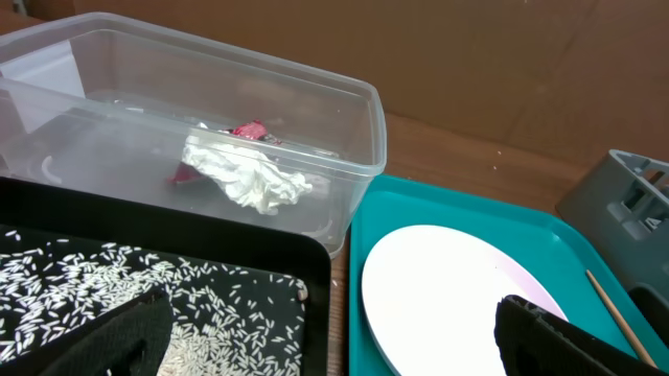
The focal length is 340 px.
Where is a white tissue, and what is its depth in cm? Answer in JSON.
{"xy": [256, 186], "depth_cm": 27.4}
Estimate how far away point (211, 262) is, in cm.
27.3
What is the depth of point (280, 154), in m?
0.24
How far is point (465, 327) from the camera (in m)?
0.28
